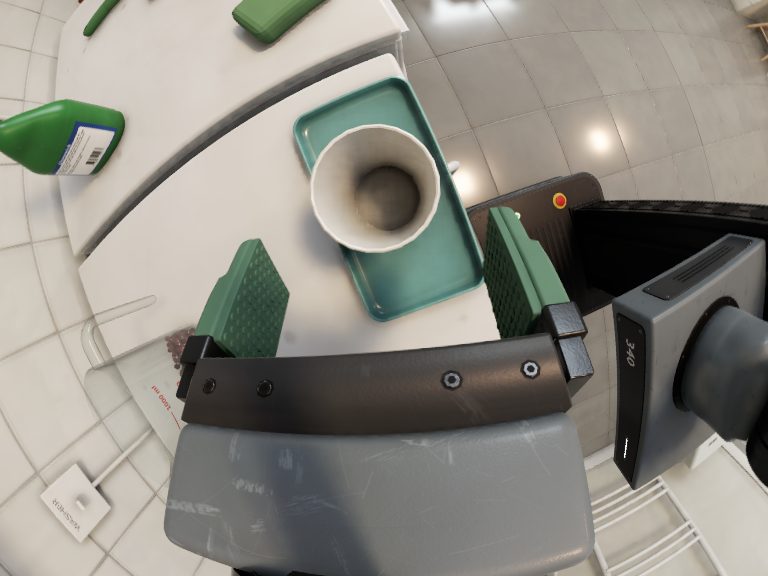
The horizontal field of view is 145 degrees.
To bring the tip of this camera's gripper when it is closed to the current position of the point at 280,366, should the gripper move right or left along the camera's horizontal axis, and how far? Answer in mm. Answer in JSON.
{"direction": "left", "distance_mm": 22}

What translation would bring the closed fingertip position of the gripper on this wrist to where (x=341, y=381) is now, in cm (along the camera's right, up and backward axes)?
(-0.6, -3.5, 6.6)

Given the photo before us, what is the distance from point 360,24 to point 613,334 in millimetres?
1482

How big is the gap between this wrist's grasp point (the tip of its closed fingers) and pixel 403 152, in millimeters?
96

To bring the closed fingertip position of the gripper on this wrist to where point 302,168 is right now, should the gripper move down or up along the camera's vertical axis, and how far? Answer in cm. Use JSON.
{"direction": "up", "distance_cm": 9.5}

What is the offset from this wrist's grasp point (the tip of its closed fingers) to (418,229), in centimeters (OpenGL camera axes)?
(2.2, 1.7, -3.2)

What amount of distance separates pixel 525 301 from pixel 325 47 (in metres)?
0.294

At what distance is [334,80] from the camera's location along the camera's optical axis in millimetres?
235

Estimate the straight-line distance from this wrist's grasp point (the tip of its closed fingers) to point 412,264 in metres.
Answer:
0.140

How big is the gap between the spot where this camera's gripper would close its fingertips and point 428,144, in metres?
0.160

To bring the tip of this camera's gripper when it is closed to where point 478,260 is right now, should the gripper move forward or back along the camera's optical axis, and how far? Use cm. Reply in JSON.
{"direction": "forward", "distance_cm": 12.3}

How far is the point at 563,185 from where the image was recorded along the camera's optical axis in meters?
0.772

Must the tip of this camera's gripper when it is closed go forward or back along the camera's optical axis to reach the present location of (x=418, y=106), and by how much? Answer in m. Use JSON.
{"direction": "forward", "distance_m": 0.090}

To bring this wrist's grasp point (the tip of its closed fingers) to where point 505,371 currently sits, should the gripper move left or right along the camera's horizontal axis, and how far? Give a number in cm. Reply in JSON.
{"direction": "right", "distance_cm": 3.0}

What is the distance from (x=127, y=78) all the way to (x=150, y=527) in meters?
0.677

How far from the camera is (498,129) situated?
974mm

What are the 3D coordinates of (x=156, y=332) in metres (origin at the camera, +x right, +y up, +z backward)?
(-0.298, -0.058, -0.318)

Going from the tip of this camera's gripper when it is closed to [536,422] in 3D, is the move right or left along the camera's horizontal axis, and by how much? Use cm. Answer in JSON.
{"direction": "right", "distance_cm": 3.4}

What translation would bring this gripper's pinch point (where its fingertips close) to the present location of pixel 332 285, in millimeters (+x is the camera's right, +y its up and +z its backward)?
(-45, -12, -151)

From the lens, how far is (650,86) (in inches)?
31.93
